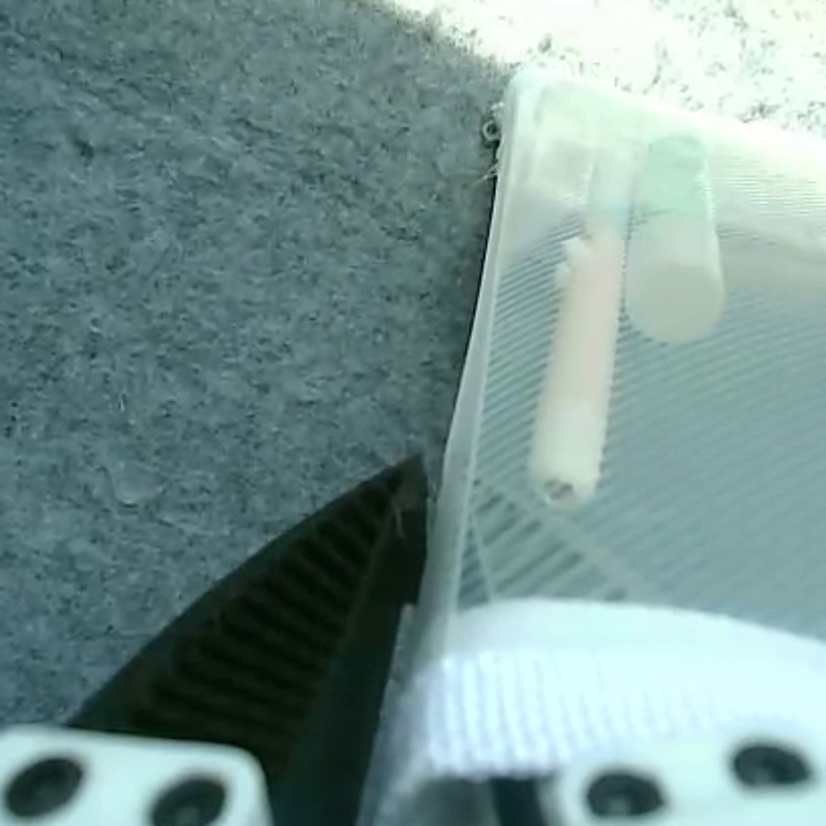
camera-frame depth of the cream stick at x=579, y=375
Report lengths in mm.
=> 168
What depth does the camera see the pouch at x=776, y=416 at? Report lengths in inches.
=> 7.1
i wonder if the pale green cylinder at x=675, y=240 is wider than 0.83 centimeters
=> Yes
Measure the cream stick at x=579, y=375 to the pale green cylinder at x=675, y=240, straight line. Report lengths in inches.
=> 1.6
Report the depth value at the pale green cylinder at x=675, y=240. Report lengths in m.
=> 0.186
